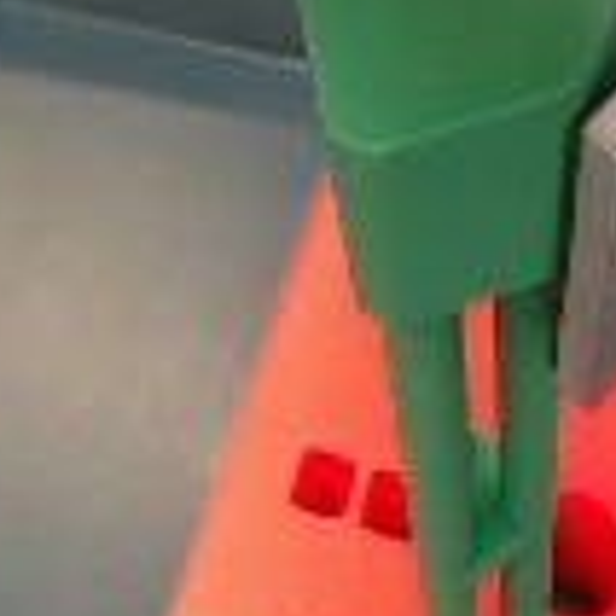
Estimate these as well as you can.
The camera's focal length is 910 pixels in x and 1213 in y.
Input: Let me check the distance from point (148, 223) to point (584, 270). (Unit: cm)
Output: 34.4cm
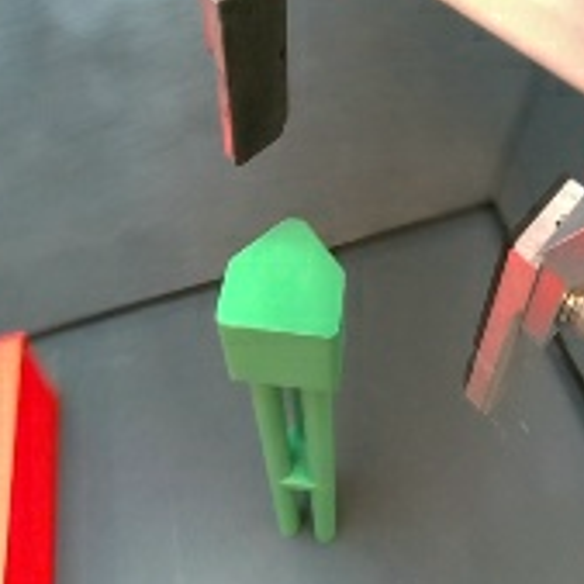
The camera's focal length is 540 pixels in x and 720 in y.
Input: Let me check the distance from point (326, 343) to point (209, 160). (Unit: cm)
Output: 21.7cm
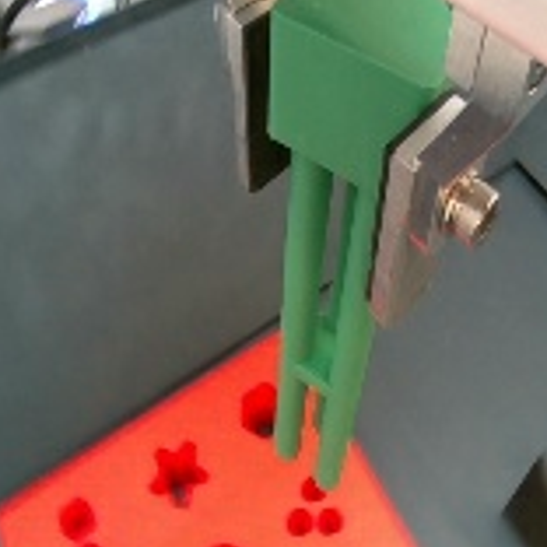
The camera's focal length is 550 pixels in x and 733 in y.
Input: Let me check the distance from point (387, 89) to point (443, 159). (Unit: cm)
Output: 2.1cm
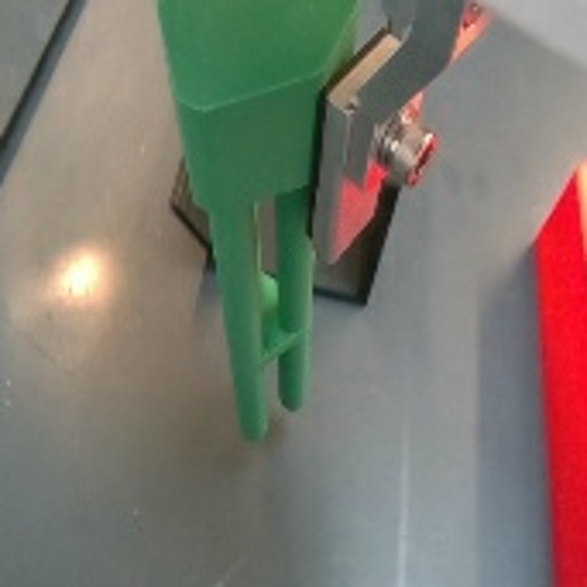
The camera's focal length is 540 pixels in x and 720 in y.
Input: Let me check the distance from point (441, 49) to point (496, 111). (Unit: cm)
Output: 29.4cm
